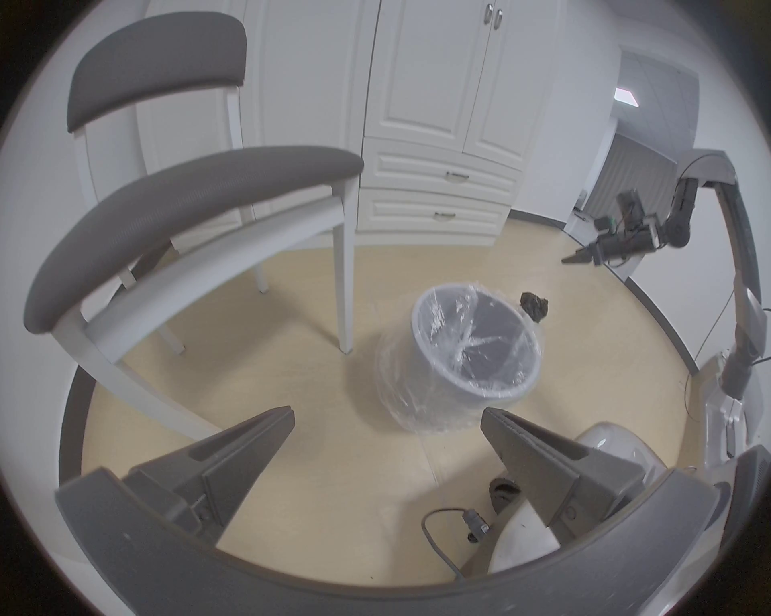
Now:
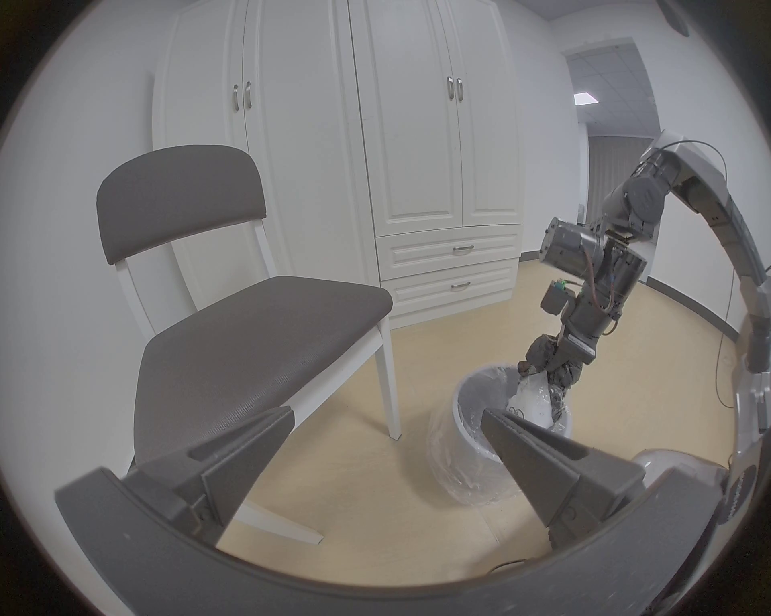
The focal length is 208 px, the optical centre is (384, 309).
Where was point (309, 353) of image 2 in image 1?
[238, 177]
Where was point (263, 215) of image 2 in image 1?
[239, 83]
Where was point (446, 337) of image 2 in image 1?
[417, 263]
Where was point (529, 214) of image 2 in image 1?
[533, 174]
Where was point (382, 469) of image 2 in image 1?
[325, 381]
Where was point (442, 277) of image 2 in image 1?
[427, 200]
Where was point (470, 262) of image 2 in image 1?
[461, 193]
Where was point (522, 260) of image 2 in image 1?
[510, 216]
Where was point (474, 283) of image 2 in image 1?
[459, 217]
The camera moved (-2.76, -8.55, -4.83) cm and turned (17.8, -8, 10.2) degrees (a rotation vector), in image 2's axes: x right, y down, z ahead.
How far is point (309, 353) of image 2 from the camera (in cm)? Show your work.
Same point in image 1: (238, 177)
Lens distortion: too large to triangulate
Depth by eye ≈ 21.3 cm
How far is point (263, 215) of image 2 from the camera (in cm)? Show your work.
Same point in image 1: (239, 83)
Lens distortion: too large to triangulate
Depth by eye ≈ 45.9 cm
